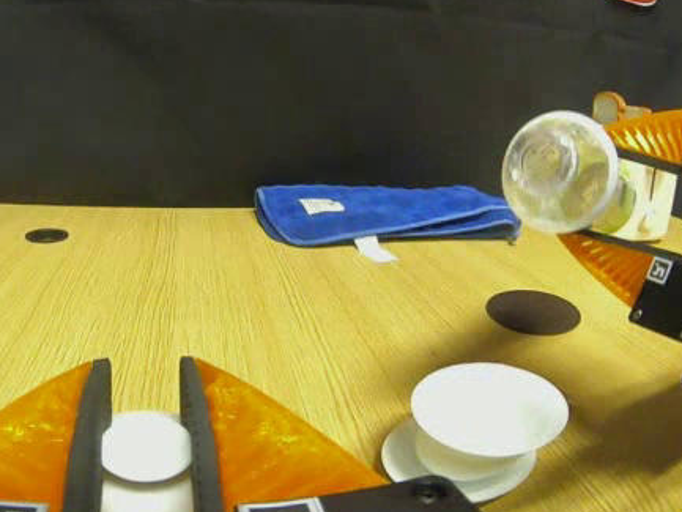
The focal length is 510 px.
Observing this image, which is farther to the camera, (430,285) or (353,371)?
(430,285)

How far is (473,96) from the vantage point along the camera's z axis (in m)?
0.71

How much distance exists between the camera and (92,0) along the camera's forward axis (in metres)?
0.52

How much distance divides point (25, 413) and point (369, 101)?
66.2 centimetres

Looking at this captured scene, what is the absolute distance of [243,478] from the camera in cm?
10.0

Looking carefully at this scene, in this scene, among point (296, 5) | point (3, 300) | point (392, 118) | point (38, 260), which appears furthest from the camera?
point (392, 118)

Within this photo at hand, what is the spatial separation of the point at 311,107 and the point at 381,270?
27.5 cm

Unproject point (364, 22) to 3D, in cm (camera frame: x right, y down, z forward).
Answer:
(5.3, -34.9, 62.7)

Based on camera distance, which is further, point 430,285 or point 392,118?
point 392,118

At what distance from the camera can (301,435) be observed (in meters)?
0.12

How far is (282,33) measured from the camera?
2.011ft

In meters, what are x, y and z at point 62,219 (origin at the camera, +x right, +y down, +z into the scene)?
(-0.388, -0.049, 0.627)

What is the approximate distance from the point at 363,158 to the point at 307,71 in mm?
165

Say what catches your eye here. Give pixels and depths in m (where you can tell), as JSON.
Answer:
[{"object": "open teacup", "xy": [487, 411]}, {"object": "dark round coaster", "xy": [533, 311], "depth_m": 0.499}, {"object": "wooden bench", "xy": [106, 301], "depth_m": 0.436}, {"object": "white teacup lid", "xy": [145, 448], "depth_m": 0.108}, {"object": "water bottle", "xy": [561, 172]}, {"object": "folded blue towel", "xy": [383, 211], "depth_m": 0.705}]

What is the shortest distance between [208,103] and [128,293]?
336mm

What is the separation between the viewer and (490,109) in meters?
0.73

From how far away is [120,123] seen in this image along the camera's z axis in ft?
2.04

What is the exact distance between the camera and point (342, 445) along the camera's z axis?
304mm
